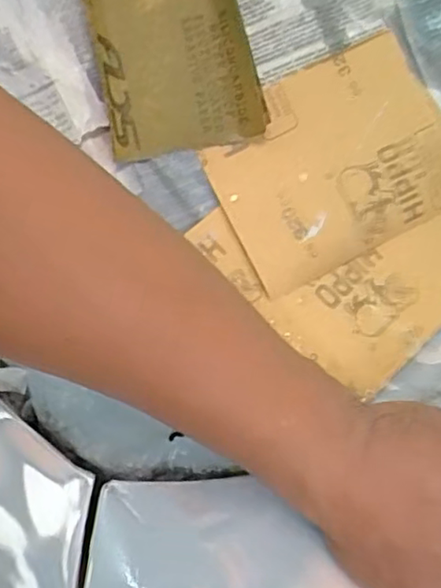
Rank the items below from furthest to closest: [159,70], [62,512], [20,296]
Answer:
[159,70] → [62,512] → [20,296]

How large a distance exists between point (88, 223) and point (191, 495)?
170 millimetres

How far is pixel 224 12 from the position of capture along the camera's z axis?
1.177ft

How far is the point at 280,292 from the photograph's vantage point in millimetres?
366

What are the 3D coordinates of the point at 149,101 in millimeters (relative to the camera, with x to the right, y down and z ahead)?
(-41, -110, 361)

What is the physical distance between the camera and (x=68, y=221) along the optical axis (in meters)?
0.197

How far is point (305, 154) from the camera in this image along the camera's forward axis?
37.2cm

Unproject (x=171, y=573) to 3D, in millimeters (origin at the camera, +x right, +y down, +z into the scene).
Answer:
(-24, 136, 304)

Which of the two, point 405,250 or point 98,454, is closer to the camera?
point 98,454

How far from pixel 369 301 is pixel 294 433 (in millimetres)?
134

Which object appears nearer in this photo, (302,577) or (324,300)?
(302,577)

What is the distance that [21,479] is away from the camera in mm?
311

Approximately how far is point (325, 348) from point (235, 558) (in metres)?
0.123

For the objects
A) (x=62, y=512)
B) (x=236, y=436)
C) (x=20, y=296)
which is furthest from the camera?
(x=62, y=512)

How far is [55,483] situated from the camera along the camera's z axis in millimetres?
309

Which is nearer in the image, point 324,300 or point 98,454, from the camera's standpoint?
point 98,454

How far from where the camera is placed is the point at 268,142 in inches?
14.59

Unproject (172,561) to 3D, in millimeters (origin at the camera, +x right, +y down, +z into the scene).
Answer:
(-24, 131, 305)

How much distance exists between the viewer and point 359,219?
1.224 ft

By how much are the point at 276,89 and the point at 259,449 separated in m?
0.217

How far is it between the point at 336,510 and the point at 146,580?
10.1 cm

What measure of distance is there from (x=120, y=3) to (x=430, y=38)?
0.190m

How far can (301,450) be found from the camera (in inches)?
10.49
